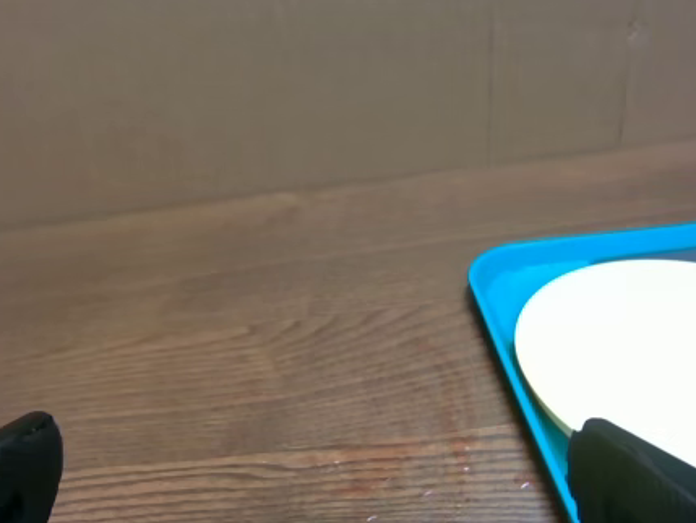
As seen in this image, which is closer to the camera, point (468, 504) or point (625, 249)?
point (468, 504)

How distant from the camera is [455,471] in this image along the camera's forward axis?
0.908ft

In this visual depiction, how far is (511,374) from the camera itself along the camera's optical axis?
0.311 m

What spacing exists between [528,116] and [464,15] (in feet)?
0.433

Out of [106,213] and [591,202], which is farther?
[106,213]

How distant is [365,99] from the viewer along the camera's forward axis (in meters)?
0.576

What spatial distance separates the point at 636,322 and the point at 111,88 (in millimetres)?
543

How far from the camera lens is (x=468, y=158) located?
0.615 metres

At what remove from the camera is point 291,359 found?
0.365 metres

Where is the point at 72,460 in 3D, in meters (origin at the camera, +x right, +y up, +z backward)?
(-0.167, -0.120, -0.309)

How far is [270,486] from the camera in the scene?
280 millimetres

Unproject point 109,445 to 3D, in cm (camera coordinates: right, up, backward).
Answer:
(-14.7, -11.3, -31.6)

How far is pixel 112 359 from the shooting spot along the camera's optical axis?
387 millimetres

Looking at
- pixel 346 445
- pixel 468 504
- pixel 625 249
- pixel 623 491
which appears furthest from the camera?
pixel 625 249

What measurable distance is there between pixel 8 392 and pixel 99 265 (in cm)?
17.6

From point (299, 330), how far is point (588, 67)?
42.7 cm

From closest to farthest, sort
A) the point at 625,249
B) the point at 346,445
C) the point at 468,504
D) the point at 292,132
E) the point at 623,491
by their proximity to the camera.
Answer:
the point at 623,491
the point at 468,504
the point at 346,445
the point at 625,249
the point at 292,132

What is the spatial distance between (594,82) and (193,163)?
0.453 meters

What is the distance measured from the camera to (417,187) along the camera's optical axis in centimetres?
58.0

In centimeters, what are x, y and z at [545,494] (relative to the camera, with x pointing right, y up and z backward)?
(9.5, -11.3, -26.1)

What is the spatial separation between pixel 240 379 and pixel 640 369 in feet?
0.806

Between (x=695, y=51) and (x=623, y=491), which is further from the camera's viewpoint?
(x=695, y=51)

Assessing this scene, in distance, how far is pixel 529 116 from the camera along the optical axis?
593mm
